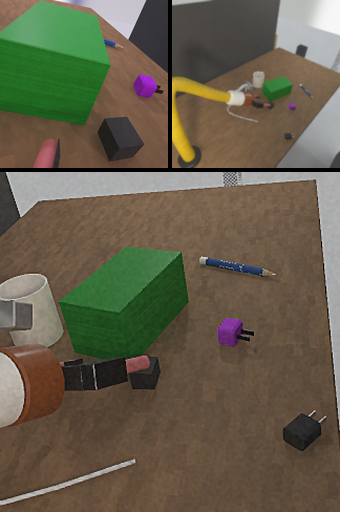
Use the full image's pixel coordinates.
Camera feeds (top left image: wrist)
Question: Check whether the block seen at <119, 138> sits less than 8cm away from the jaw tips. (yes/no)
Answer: yes

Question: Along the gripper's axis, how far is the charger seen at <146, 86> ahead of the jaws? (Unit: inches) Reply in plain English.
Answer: The along-axis distance from the fingertips to the charger seen at <146, 86> works out to 5.0in.

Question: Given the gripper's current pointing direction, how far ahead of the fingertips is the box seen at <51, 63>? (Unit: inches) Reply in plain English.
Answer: Counting only the direction the gripper points, the box seen at <51, 63> is ahead of the jaw tips by 1.1in.

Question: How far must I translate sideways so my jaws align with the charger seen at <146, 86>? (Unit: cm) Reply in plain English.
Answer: The lateral shift required before the jaws line up with the charger seen at <146, 86> is 7.5cm right.

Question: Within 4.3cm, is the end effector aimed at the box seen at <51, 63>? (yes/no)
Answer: no

